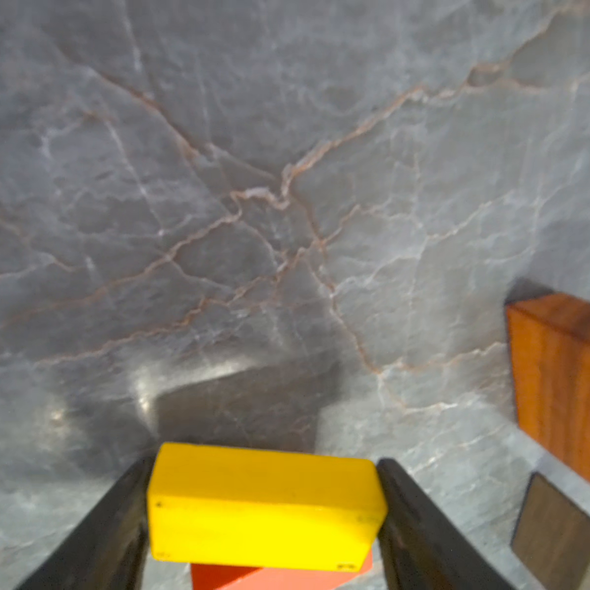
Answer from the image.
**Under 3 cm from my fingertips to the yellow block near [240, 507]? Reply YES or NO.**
YES

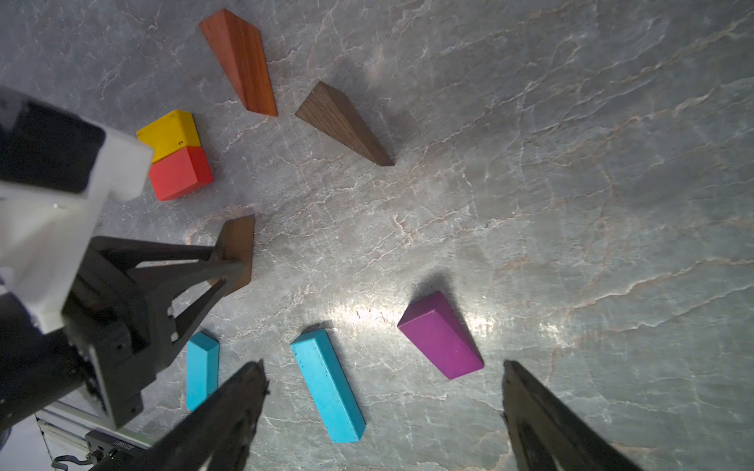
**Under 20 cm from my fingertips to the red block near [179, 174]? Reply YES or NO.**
NO

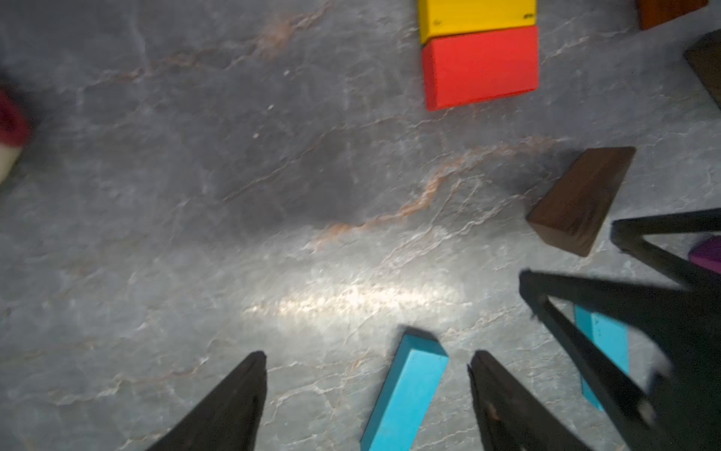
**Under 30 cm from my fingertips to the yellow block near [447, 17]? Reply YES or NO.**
YES

